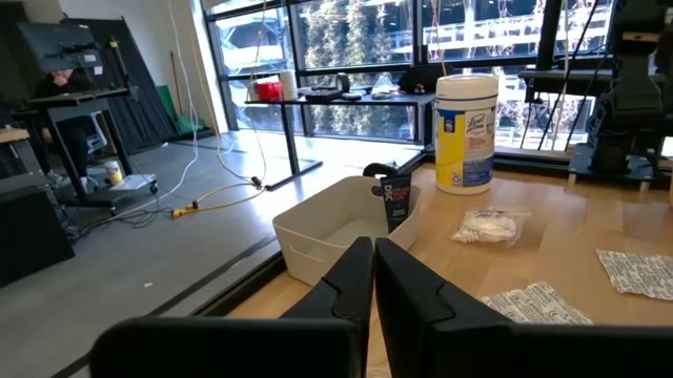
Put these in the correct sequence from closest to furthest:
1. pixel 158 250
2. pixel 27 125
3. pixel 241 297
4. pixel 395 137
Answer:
pixel 241 297, pixel 158 250, pixel 27 125, pixel 395 137

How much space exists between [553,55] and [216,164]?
3459 mm

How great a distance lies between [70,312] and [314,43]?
3.271 m

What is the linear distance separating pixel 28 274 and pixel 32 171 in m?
0.675

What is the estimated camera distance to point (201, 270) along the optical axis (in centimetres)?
197.5

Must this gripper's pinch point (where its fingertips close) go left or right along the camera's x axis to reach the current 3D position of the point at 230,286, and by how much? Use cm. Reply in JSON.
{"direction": "left", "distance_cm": 14.9}

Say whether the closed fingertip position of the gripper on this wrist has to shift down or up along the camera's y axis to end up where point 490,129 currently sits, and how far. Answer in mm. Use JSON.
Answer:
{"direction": "up", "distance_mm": 131}

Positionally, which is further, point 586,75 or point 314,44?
point 314,44

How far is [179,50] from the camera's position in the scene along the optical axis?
4.650 m

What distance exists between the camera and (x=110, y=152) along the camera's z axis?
3.225m

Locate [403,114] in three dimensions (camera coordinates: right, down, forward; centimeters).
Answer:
(65.6, -79.9, 350.9)

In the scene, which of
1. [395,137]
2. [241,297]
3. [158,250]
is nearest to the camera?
[241,297]

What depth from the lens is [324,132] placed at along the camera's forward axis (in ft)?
13.697

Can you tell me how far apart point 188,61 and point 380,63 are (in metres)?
2.782

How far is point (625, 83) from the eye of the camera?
57.2 cm

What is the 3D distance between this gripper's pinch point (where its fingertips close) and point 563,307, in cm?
36.3

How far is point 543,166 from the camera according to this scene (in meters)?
0.697

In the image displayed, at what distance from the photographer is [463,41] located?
3060 mm

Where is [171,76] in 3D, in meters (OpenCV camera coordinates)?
(-2.382, -1.654, 4.802)

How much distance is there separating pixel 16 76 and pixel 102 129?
69.7 centimetres

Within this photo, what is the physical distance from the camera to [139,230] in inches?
99.41

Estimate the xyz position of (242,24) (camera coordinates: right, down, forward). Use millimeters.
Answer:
(-1224, -2115, 4259)

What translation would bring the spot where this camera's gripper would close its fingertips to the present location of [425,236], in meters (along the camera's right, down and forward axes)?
(0.123, 0.050, 0.418)

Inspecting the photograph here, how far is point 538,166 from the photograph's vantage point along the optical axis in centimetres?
69.9

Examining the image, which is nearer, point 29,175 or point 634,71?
point 634,71

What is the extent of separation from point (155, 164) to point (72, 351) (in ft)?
9.621
